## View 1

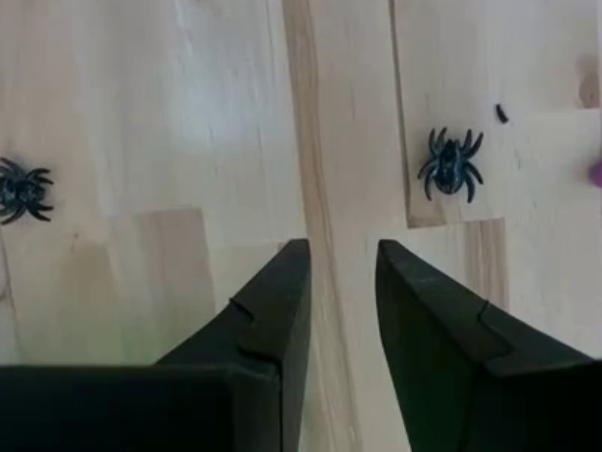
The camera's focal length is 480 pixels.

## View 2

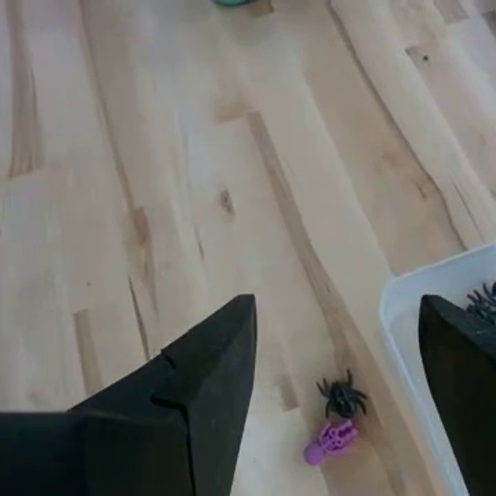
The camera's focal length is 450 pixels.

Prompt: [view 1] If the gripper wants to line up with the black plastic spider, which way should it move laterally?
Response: Left.

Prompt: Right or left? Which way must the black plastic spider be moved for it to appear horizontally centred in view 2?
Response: Left.

